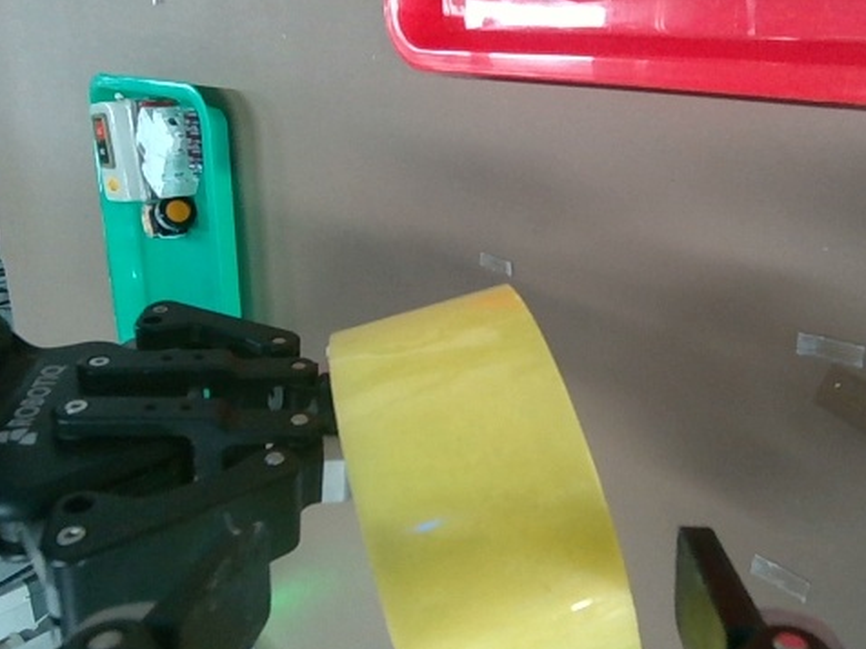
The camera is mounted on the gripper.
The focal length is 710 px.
TCP centering move for the tape @ 486,484:
0.0 cm to the right, then 0.5 cm up
